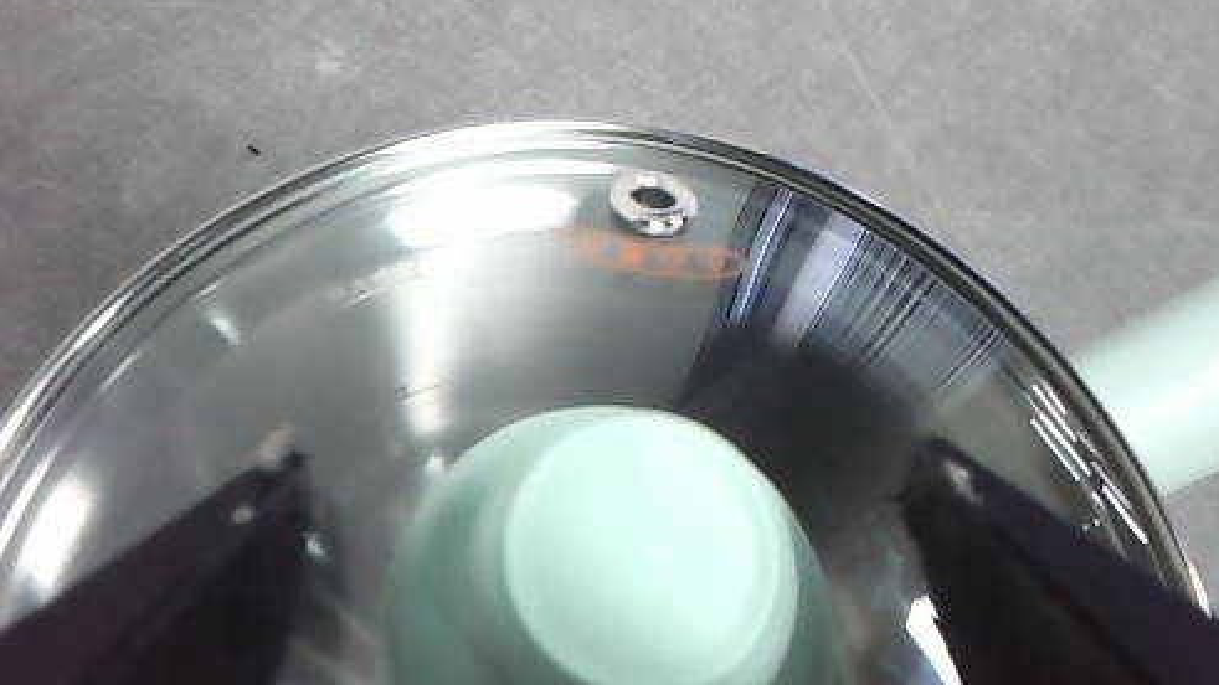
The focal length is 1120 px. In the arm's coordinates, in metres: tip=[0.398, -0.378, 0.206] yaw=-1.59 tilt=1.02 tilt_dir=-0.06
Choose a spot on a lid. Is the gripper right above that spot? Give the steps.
Lid: pixel (544, 284)
Going straight down, the gripper lands at: (621, 480)
Offset right in the image ≈ -0.010 m
Offset up in the image ≈ 0.040 m
Image right, in the arm's axes = (cos(yaw), sin(yaw)) = (cos(-1.59), sin(-1.59)) = (-0.019, -1.000)
Image up, in the arm's axes = (-sin(yaw), cos(yaw)) = (1.000, -0.019)
Move = offset right × image right + offset up × image up = -0.010 × (-0.019, -1.000) + 0.040 × (1.000, -0.019) = (0.040, 0.009) m
Goal = tip + move = (0.398, -0.378) + (0.040, 0.009) = (0.438, -0.369) m
Length of the move = √(0.040² + 0.009²) = 0.041 m
Lined up (within 0.02 m)? 0.041 ≥ 0.02, so no
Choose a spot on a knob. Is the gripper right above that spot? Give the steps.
Knob: pixel (631, 584)
Going straight down, the gripper lands at: (621, 480)
Offset right in the image ≈ 0.000 m
Offset up in the image ≈ -0.016 m
Image right, in the arm's axes = (cos(yaw), sin(yaw)) = (cos(-1.59), sin(-1.59)) = (-0.019, -1.000)
Image up, in the arm's axes = (-sin(yaw), cos(yaw)) = (1.000, -0.019)
Move = offset right × image right + offset up × image up = 0.000 × (-0.019, -1.000) + (-0.016) × (1.000, -0.019) = (-0.016, 0.000) m
Goal = tip + move = (0.398, -0.378) + (-0.016, 0.000) = (0.382, -0.378) m
Length of the move = √((-0.016)² + 0.000²) = 0.016 m
Lined up (within 0.02 m)? 0.016 < 0.02, so yes
